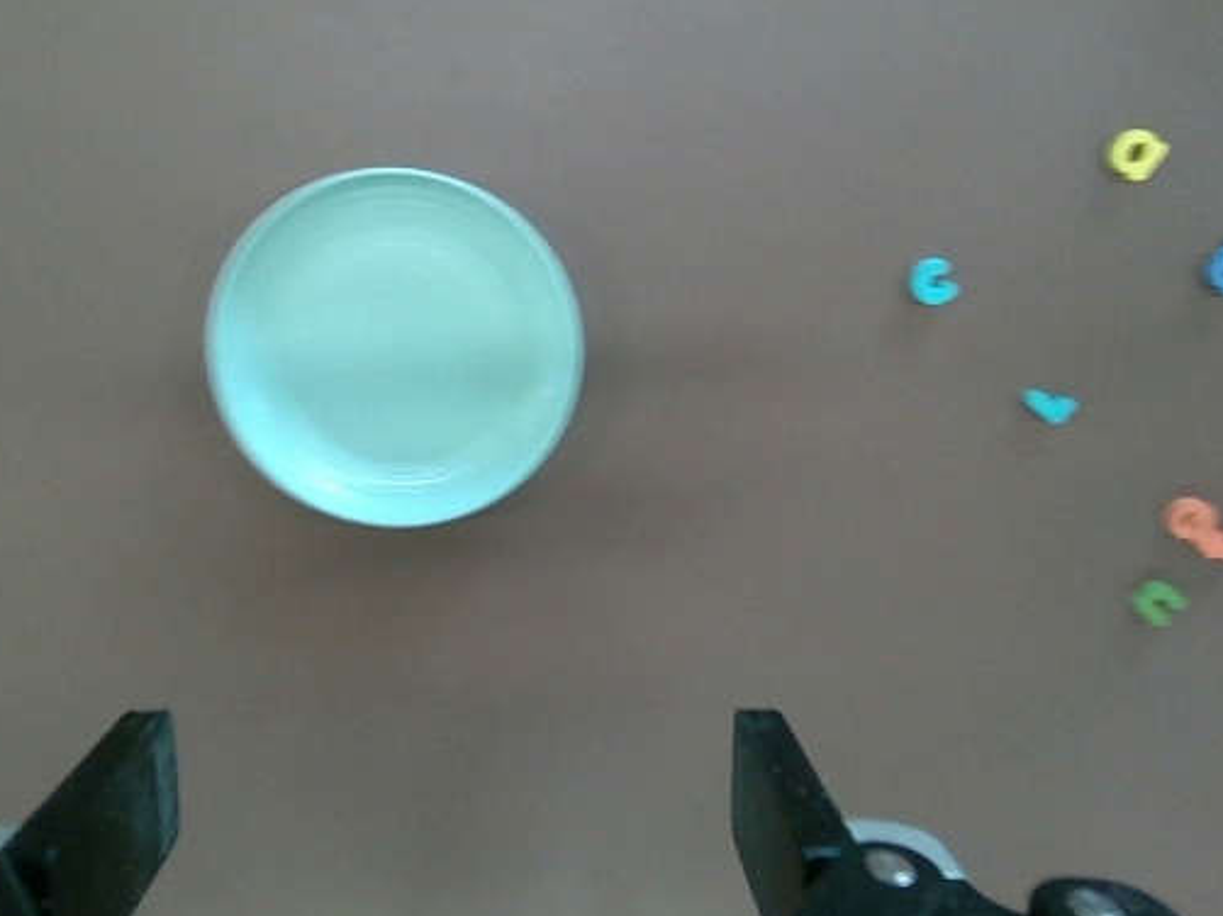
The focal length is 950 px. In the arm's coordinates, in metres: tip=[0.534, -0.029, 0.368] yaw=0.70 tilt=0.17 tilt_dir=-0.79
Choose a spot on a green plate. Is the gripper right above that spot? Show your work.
Green plate: pixel (395, 344)
Where the gripper would land: (488, 317)
Error right in the picture: about -0.051 m
Error up in the picture: about -0.014 m
Picture right, in the arm's axes = (cos(yaw), sin(yaw)) = (cos(0.70), sin(0.70)) = (0.765, 0.644)
Picture up, in the arm's axes = (-sin(yaw), cos(yaw)) = (-0.644, 0.765)
Move = error right * picture right + error up * picture up = -0.051 * (0.765, 0.644) + (-0.014) * (-0.644, 0.765) = (-0.030, -0.044) m
New position = tip + move = (0.534, -0.029) + (-0.030, -0.044) = (0.504, -0.073) m
Length of the move = sqrt((-0.030)^2 + (-0.044)^2) = 0.053 m
Lined up (within 0.02 m)? 0.053 >= 0.02, so no
